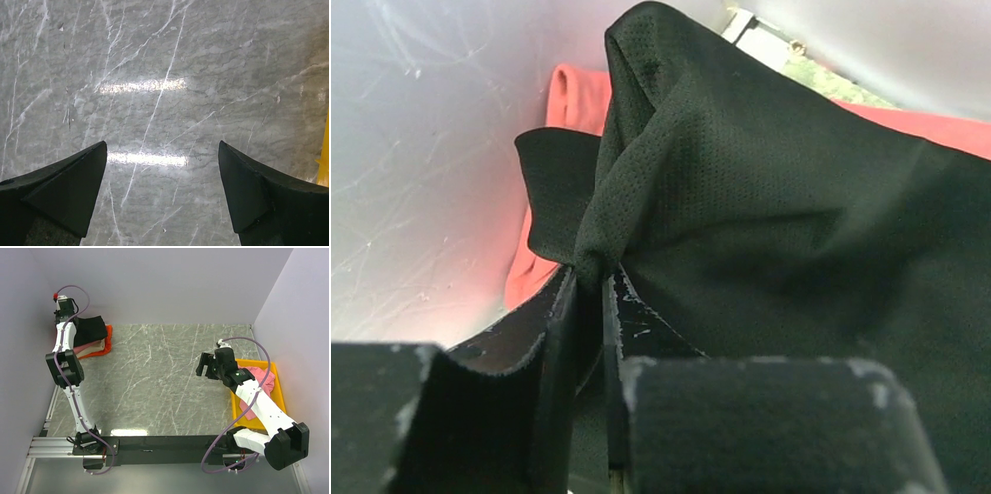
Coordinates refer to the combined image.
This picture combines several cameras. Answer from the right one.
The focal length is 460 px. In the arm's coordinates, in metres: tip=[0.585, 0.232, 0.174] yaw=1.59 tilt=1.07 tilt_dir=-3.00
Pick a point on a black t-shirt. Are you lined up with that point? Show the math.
Black t-shirt: pixel (756, 224)
Where the gripper would land, going straight down: (593, 269)
Gap right in the picture ≈ 0.055 m
Gap up in the picture ≈ 0.022 m
Picture right, in the arm's axes = (cos(yaw), sin(yaw)) = (cos(1.59), sin(1.59)) = (-0.019, 1.000)
Picture up, in the arm's axes = (-sin(yaw), cos(yaw)) = (-1.000, -0.019)
Move = gap right * picture right + gap up * picture up = 0.055 * (-0.019, 1.000) + 0.022 * (-1.000, -0.019) = (-0.023, 0.055) m
Goal = tip + move = (0.585, 0.232) + (-0.023, 0.055) = (0.562, 0.287) m
Distance to move = sqrt((-0.023)^2 + 0.055^2) = 0.060 m
Lined up (within 0.02 m)? 0.060 >= 0.02, so no
